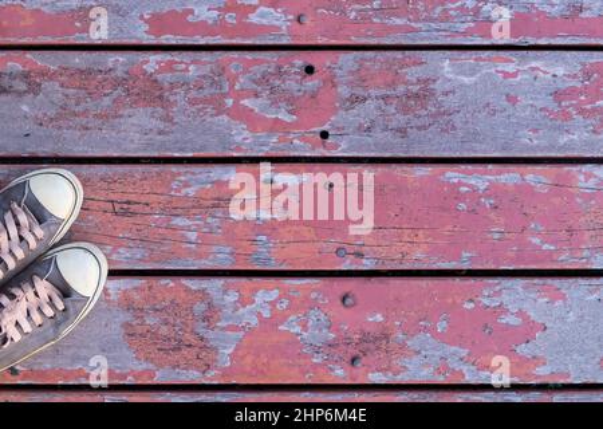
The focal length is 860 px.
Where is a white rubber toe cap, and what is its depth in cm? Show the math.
Position in the image: (81, 270)
Endpoints: (62, 251), (97, 287)
Apparent size = sqrt((97 - 62)^2 + (287 - 251)^2) = 50 px
Actual size: about 6.4 cm
Depth = focal length * actual size / apparent size = 860 * 6.4 / 50 = 110.1 cm
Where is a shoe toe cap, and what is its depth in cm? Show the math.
Position in the image: (55, 192)
Endpoints: (34, 176), (74, 207)
Apparent size = sqrt((74 - 34)^2 + (207 - 176)^2) = 51 px
Actual size: about 6.5 cm
Depth = focal length * actual size / apparent size = 860 * 6.5 / 51 = 109.6 cm
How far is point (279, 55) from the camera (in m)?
1.119
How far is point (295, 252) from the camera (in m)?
1.119
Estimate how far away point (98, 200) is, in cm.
111.7
